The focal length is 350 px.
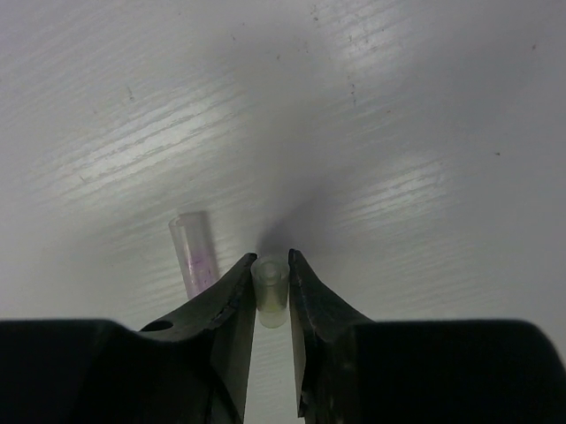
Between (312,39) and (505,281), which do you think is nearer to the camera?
(312,39)

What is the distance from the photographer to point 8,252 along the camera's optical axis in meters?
0.159

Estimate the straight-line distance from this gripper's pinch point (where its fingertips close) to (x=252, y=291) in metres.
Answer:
0.025

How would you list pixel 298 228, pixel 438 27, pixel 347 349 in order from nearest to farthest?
pixel 347 349
pixel 438 27
pixel 298 228

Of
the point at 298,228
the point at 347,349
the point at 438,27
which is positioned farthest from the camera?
the point at 298,228

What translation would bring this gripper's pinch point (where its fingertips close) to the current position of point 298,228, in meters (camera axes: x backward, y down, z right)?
(-0.001, -0.013, 0.011)

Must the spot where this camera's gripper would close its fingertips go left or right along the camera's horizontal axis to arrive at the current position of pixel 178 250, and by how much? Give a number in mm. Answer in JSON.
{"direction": "left", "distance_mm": 42}

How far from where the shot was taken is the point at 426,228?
0.489 feet

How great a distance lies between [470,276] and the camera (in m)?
0.157

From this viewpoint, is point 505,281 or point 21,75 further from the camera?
point 505,281

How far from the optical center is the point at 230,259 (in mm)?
157

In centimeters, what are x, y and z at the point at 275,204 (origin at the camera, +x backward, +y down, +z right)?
(-14.7, -0.4, -0.4)

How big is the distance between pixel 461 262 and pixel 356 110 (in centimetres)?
8.3

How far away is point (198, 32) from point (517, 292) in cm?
17.5

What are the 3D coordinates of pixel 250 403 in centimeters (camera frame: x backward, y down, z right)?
(-18.9, 10.3, -1.9)

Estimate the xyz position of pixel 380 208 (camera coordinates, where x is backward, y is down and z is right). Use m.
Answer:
(-0.146, -0.003, 0.040)

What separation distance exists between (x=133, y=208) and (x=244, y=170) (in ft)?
0.167

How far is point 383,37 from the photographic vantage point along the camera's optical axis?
12.3 cm

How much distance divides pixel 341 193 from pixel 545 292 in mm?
107

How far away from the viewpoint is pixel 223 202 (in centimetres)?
14.7

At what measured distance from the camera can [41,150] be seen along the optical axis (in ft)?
0.463

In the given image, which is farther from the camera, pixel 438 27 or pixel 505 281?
pixel 505 281

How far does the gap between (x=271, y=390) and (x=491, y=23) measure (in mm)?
191

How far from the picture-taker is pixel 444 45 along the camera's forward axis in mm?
123

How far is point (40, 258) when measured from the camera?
0.160 metres

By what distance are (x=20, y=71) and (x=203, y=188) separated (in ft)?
0.263

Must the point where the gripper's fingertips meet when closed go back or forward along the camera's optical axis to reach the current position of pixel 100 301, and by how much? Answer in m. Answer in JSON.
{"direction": "forward", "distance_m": 0.018}
